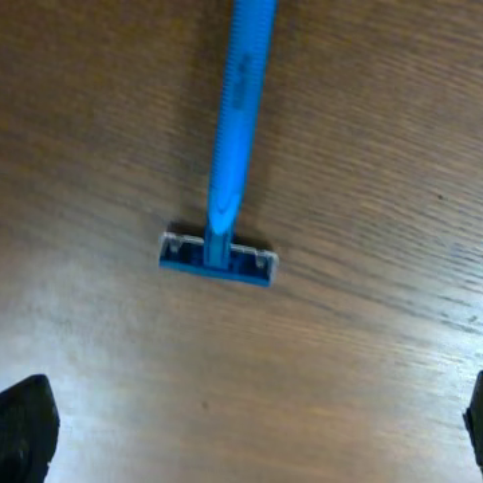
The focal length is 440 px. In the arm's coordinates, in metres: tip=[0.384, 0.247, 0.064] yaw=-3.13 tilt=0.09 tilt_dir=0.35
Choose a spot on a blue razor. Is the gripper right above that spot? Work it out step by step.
Blue razor: pixel (209, 256)
Going straight down, the gripper lands at: (280, 242)
Gap right in the image ≈ -0.023 m
Gap up in the image ≈ 0.000 m
Image right, in the arm's axes = (cos(yaw), sin(yaw)) = (cos(-3.13), sin(-3.13)) = (-1.000, -0.012)
Image up, in the arm's axes = (-sin(yaw), cos(yaw)) = (0.012, -1.000)
Move = gap right · image right + gap up · image up = -0.023 · (-1.000, -0.012) + 0.000 · (0.012, -1.000) = (0.023, 0.000) m
New position = tip + move = (0.384, 0.247) + (0.023, 0.000) = (0.407, 0.247) m
Length of the move = √(0.023² + 0.000²) = 0.023 m
Lined up (within 0.02 m)? 0.023 ≥ 0.02, so no
